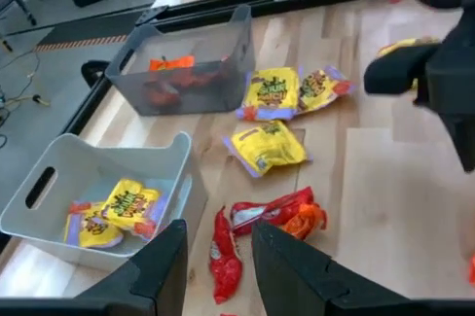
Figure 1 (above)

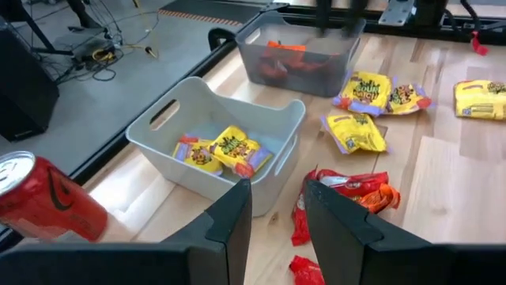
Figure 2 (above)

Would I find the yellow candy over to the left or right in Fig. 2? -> Right.
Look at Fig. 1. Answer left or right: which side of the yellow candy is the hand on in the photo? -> Right.
